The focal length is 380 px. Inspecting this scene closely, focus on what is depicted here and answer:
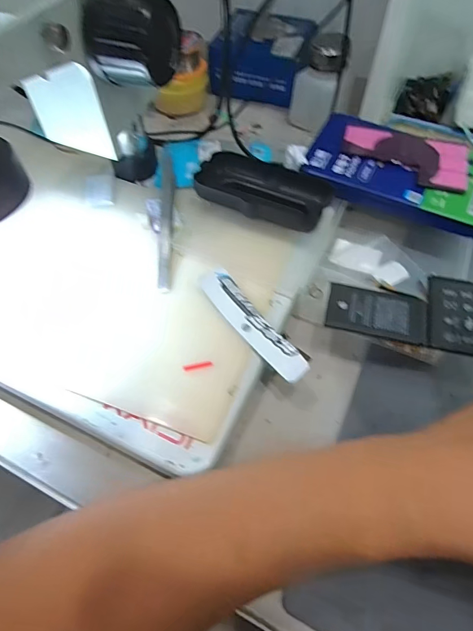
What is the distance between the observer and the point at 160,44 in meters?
0.227

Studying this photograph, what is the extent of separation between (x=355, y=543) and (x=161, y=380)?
14.4cm

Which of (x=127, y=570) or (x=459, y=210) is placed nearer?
(x=127, y=570)

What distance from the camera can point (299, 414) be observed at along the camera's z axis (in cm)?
26.0

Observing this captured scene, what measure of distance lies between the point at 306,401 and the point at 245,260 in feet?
0.383

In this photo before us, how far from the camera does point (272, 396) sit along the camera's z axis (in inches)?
10.55

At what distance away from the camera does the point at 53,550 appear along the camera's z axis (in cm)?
17.7

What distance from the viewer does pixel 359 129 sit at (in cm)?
34.3

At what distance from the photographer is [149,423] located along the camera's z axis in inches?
9.17

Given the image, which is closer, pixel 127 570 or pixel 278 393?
pixel 127 570

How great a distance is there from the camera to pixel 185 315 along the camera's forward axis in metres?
0.273

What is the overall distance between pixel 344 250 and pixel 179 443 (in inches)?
8.35

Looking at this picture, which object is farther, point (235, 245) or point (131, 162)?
point (131, 162)

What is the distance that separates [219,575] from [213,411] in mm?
94

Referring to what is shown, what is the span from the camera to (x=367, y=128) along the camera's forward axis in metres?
0.348

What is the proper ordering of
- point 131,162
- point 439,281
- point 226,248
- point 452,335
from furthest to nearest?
point 131,162 → point 226,248 → point 439,281 → point 452,335

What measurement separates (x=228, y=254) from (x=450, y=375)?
184 mm

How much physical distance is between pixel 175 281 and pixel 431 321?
182mm

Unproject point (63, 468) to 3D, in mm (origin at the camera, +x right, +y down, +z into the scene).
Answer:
(-109, 96, 242)

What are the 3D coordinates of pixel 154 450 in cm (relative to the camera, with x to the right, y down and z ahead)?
(-4.8, 7.9, 22.5)

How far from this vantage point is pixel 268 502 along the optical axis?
0.543 ft

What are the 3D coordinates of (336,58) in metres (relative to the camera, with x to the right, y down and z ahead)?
(0.102, -0.263, 0.393)

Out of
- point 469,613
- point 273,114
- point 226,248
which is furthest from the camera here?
point 273,114
